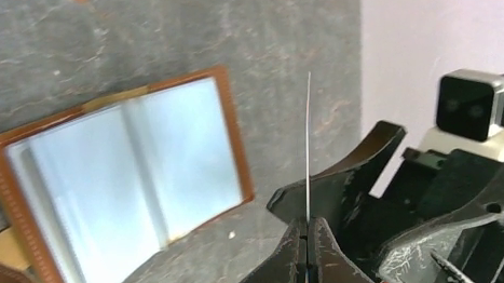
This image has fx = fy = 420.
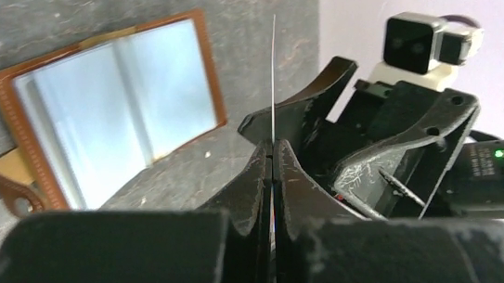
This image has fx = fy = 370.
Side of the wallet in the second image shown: left.
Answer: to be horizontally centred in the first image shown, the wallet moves right.
